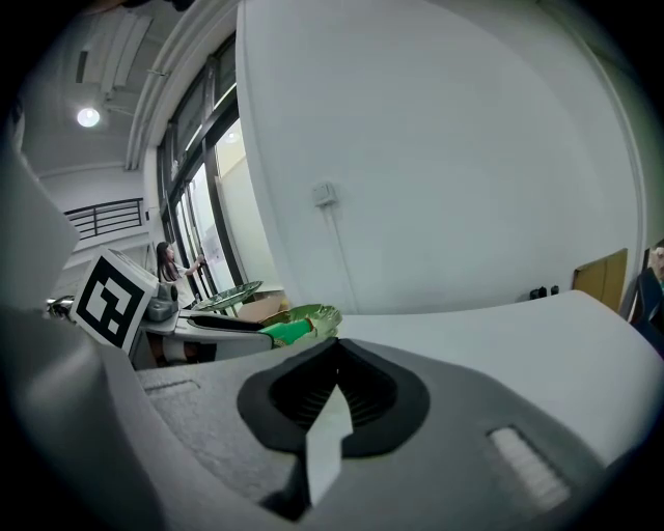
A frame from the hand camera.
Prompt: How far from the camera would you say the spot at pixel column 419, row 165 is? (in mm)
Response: 449 millimeters or so.

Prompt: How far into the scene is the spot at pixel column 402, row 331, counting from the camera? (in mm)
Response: Depth: 425 millimeters.

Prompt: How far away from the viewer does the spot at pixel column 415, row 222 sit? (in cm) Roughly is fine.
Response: Depth: 51 centimeters.

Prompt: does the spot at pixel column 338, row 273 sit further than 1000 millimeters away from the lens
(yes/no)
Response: No.

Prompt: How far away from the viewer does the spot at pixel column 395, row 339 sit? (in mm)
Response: Around 400 millimeters.

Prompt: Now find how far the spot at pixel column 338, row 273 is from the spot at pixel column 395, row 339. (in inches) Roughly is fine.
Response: Roughly 14 inches in a straight line.

